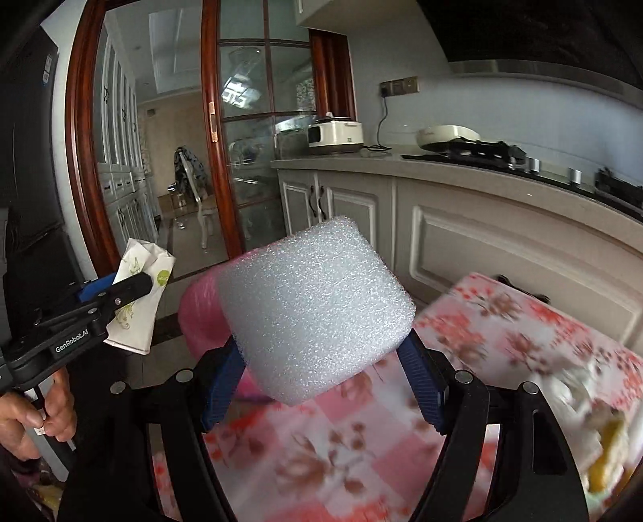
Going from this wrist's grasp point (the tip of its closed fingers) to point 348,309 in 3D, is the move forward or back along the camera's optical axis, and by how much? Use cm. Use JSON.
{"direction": "back", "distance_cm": 3.6}

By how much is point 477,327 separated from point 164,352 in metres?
1.40

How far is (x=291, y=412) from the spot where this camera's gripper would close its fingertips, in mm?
164

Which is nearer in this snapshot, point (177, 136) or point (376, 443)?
point (376, 443)

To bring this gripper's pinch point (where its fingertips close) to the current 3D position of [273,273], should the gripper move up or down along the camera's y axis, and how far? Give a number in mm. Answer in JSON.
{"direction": "up", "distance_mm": 33}

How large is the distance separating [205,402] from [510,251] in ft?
1.69

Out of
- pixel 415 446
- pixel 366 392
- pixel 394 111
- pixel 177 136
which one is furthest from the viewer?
pixel 177 136

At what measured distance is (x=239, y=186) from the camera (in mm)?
1263

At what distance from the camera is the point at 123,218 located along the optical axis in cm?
138.8

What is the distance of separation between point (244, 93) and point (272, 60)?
0.29 metres

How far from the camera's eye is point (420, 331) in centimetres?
32.2

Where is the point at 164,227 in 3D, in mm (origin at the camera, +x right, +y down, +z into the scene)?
(-2749, -667, 3627)

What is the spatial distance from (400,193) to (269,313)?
57.2 centimetres

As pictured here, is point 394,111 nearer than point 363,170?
No

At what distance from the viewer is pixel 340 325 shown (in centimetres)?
9.0

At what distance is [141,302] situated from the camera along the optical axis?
15.2 cm

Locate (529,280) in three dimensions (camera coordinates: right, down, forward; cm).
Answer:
(39.7, 3.0, 35.8)

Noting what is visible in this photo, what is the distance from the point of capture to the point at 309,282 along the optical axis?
0.10 meters

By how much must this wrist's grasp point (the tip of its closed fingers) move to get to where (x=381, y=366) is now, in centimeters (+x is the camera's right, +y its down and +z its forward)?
(6.9, 8.6, 15.0)

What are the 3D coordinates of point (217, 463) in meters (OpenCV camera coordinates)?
(-0.106, 0.199, 0.173)

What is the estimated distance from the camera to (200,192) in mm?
2299

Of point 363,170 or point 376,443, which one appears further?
point 363,170

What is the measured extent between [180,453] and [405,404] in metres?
0.24

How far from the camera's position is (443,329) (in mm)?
318

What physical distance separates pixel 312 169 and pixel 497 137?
2.512 ft

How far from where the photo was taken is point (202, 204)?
7.377 feet

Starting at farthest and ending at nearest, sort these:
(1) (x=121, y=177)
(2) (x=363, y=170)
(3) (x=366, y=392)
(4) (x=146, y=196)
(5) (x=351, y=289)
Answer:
(4) (x=146, y=196)
(1) (x=121, y=177)
(2) (x=363, y=170)
(3) (x=366, y=392)
(5) (x=351, y=289)
